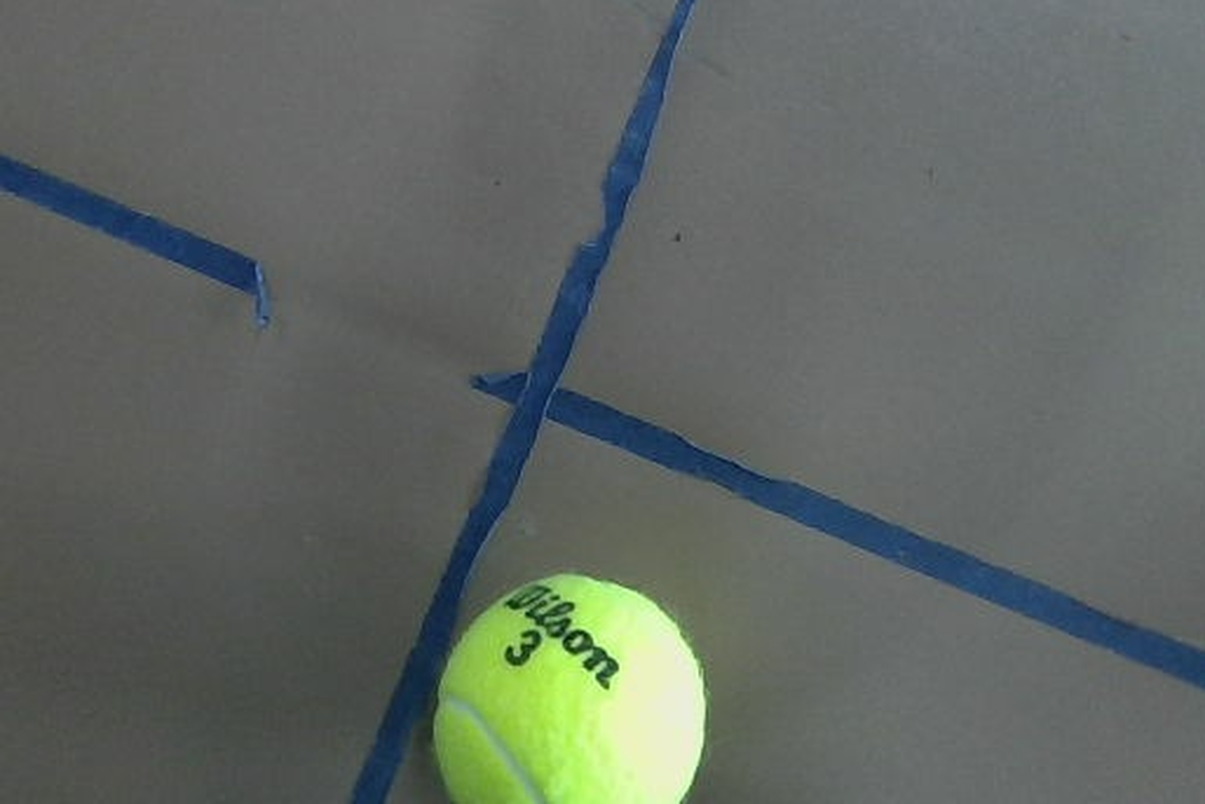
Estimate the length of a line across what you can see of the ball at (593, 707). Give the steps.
True span ≈ 6.5 cm
Opposite edges: (439, 707), (704, 707)
Span in the image = 704 − 439 = 265 px
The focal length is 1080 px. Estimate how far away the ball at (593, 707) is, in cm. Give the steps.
Depth = focal length × true span / span in the image = 1080 × 6.5 / 265 = 26.5 cm
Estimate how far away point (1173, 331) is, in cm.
30.3
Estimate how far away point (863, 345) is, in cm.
30.9
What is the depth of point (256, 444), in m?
0.321
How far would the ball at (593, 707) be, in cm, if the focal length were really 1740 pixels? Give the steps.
Depth = focal length × true span / span in the image = 1740 × 6.5 / 265 = 42.7 cm
